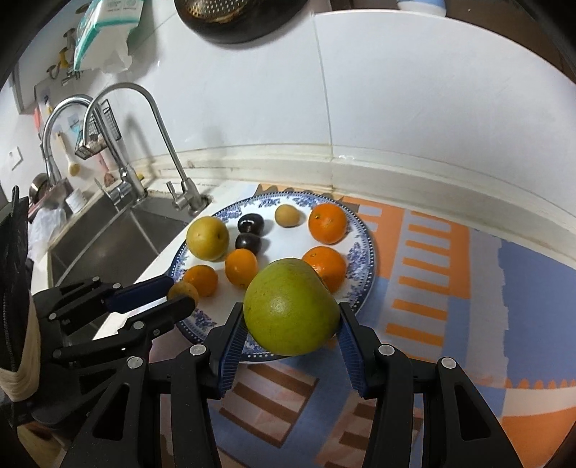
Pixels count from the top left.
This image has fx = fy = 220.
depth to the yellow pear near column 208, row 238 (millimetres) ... 215
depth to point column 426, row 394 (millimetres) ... 61
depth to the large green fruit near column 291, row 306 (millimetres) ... 93
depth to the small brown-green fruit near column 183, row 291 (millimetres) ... 154
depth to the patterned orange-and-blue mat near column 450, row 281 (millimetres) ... 172
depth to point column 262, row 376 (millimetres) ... 149
